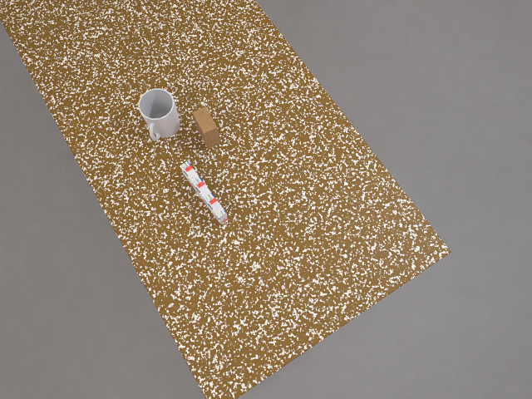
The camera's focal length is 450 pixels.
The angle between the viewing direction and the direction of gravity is 19°.
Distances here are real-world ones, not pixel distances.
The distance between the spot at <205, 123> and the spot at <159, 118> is 12 centimeters.
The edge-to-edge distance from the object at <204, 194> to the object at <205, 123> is 7 centimeters.
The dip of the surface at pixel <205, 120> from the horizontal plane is 0°.
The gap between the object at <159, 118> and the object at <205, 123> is 5 centimeters.
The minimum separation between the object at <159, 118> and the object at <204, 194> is 11 centimeters.
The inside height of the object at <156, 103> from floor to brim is 11 centimeters.
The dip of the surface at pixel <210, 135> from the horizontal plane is 89°.
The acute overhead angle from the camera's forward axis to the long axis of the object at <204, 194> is 37°.
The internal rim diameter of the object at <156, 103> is 8 centimeters.
